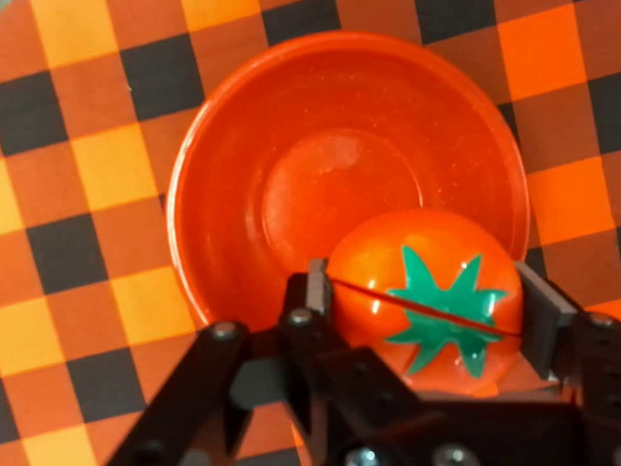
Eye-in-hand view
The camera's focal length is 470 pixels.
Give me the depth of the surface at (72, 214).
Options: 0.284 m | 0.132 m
0.284 m

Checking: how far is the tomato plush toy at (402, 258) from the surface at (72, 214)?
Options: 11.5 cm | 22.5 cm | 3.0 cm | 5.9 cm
22.5 cm

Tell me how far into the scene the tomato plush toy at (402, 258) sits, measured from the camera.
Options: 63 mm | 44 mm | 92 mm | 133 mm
133 mm

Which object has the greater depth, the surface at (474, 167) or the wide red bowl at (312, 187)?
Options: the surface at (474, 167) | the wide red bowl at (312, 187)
the wide red bowl at (312, 187)

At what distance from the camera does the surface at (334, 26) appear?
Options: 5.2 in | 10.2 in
10.2 in

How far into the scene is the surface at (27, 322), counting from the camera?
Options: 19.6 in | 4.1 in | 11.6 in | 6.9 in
11.6 in

